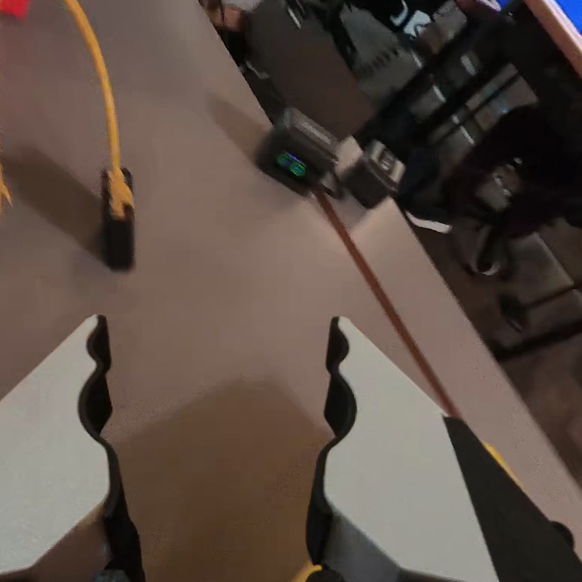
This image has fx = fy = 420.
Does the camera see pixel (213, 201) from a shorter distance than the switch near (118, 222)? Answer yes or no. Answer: No.
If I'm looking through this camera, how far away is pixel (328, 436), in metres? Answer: About 0.368 metres.
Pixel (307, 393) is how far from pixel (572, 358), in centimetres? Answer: About 304.7 centimetres.
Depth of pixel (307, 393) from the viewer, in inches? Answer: About 14.9 inches.
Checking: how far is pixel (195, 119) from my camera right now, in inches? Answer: About 19.0 inches.
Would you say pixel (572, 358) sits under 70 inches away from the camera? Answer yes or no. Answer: No.
